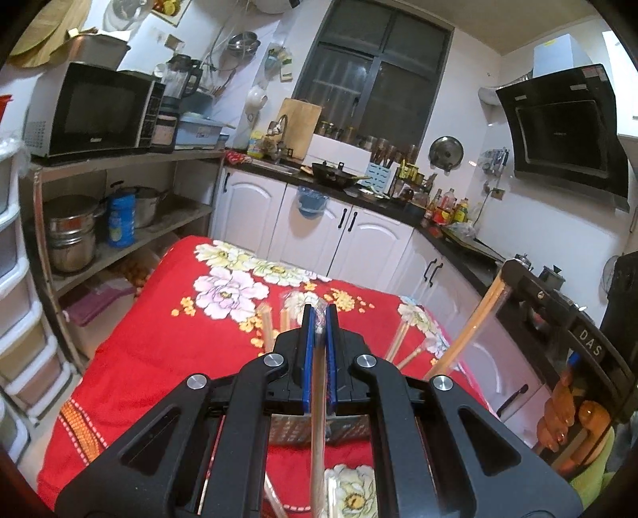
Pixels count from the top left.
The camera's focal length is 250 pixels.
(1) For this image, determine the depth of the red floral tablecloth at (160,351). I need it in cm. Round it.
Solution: Around 31 centimetres.
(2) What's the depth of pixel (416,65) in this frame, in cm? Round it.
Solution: Around 155 centimetres.
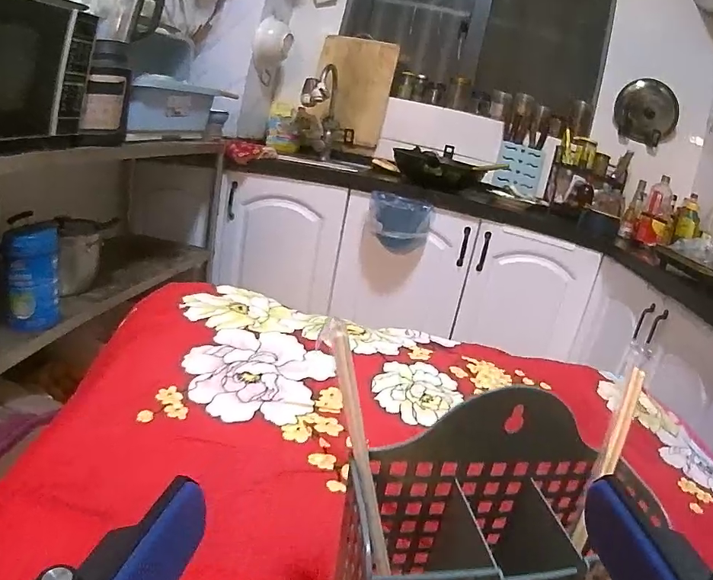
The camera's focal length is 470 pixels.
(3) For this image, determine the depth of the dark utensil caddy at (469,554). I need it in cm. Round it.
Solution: Around 20 centimetres.
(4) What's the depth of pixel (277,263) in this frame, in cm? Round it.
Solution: Around 152 centimetres.
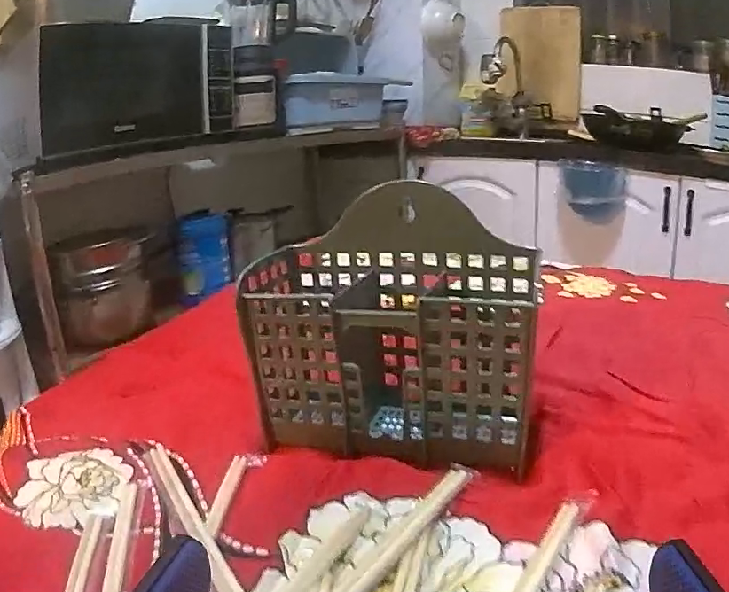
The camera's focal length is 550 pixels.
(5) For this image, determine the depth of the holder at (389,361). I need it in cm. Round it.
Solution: Around 33 centimetres.
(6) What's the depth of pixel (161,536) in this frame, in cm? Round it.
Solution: Around 26 centimetres.
